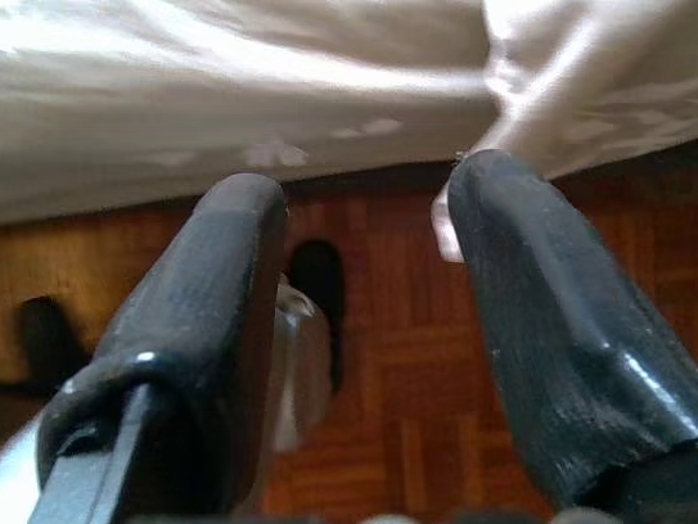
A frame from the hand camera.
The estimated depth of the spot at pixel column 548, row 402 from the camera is 6 centimetres.
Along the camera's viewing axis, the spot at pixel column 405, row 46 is 24 centimetres out.
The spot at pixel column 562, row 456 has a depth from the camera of 6 centimetres.
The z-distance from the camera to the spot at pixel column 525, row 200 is 7 centimetres.
